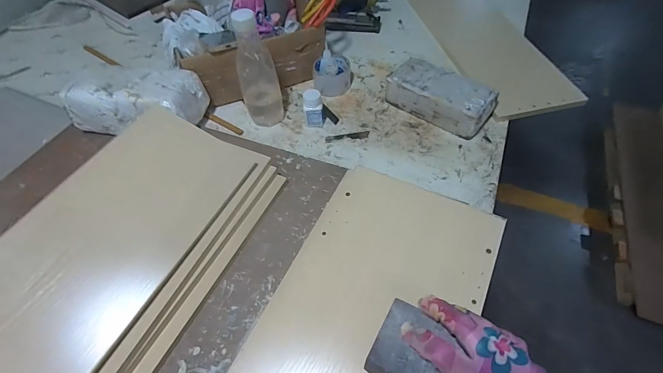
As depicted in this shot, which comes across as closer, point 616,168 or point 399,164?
point 399,164

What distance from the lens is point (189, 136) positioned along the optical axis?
1.615 feet

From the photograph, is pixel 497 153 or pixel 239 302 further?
pixel 497 153

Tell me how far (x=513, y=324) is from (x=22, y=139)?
161.7 centimetres

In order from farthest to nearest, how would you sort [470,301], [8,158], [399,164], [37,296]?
1. [8,158]
2. [399,164]
3. [37,296]
4. [470,301]

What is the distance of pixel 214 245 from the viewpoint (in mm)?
499

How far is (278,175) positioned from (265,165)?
4.0cm

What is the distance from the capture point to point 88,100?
0.606 m

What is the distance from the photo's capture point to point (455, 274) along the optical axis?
0.364m

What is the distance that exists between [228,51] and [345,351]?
23.64 inches

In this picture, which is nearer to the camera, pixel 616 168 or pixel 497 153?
pixel 497 153

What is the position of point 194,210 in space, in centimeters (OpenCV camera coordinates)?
(-21.1, 3.6, 51.0)

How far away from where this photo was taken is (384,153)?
0.651 metres

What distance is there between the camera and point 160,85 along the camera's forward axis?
0.612 m

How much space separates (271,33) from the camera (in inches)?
28.69

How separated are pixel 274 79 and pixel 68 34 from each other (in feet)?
2.436

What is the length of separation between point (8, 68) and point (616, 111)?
2486 mm

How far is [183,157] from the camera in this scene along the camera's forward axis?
1.619ft

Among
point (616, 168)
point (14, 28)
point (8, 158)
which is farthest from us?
point (616, 168)

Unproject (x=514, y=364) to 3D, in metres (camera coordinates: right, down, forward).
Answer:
(0.142, 0.138, 0.257)

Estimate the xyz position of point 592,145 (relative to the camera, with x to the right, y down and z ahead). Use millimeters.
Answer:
(1444, -225, 1834)

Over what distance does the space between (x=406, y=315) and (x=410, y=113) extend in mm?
498

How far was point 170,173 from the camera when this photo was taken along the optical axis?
1.596ft
